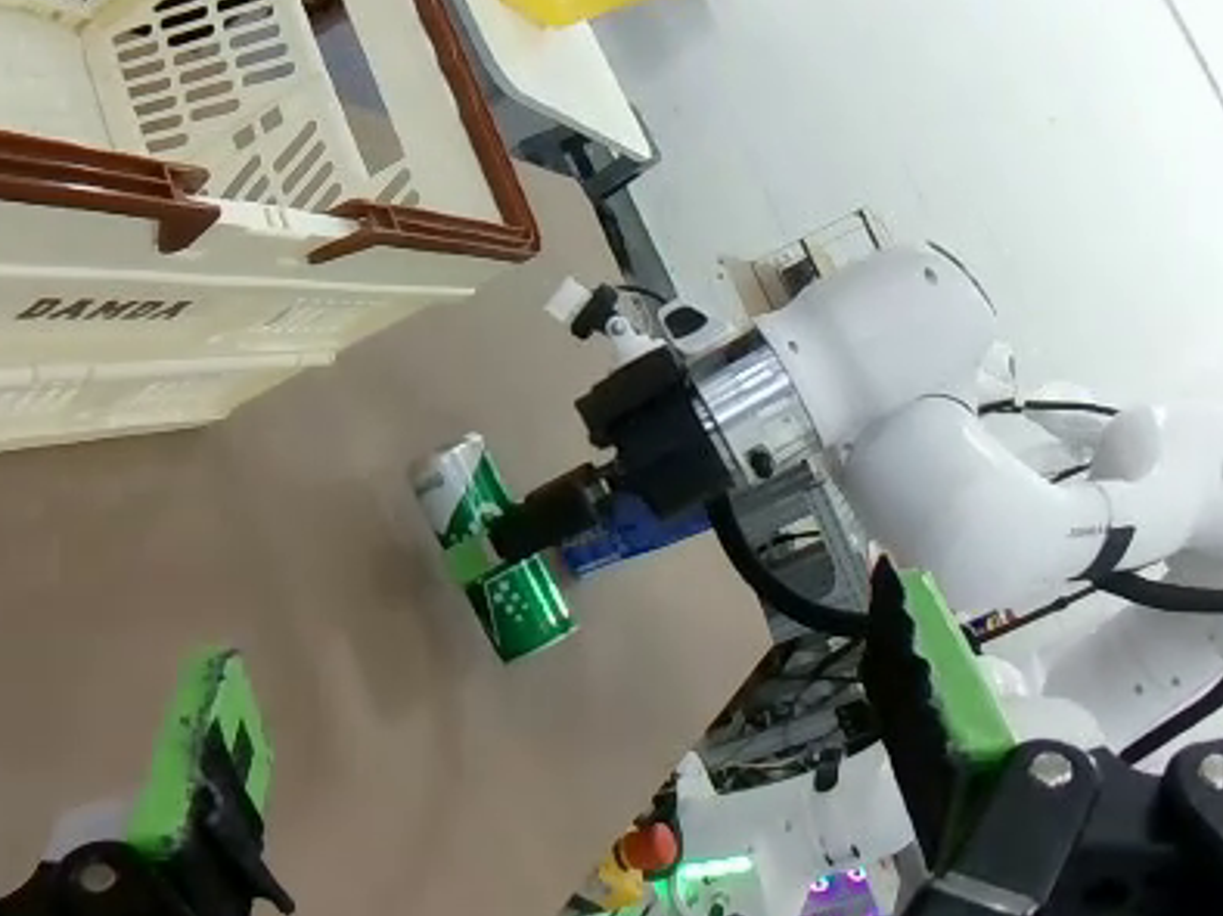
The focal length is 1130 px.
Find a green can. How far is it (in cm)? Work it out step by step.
Position in the image: (516, 600)
Opposite edges: (437, 450), (542, 647)
Size in the image = √((542 - 437)² + (647 - 450)²) = 223 px
Actual size ≈ 13.7 cm
Distance from the camera = focal length × actual size / size in the image = 1130 × 13.7 / 223 = 69.4 cm
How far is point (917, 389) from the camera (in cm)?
60.5
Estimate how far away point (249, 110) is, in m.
0.55
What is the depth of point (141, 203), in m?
0.27
